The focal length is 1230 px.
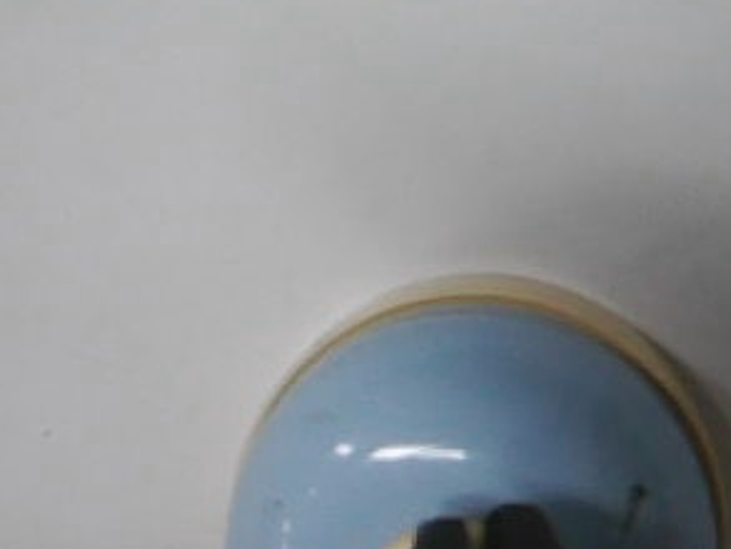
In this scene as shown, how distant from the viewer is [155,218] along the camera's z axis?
0.167m

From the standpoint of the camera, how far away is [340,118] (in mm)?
162

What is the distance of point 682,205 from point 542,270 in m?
0.020

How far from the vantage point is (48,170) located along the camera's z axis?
0.554 feet

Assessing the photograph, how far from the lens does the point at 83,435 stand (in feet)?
0.563

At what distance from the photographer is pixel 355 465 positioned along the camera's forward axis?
0.130 m

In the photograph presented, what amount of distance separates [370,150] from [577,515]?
0.192 feet

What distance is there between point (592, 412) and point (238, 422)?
57mm

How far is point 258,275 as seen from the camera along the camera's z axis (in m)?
0.166

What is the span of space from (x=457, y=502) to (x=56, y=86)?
0.266ft

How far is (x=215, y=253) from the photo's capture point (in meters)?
0.166

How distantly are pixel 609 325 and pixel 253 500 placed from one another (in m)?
0.049

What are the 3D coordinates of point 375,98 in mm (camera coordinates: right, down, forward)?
(1, -23, 161)

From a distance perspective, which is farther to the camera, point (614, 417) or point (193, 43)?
point (193, 43)

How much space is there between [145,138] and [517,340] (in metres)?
0.061

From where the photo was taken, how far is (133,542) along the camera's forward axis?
0.172 m

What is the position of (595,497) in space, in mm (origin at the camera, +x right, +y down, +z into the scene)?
(24, 23, 127)

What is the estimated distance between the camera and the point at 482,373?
131 mm

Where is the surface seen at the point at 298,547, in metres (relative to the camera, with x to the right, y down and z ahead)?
(-0.007, 0.029, 0.132)

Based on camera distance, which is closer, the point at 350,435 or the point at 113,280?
the point at 350,435
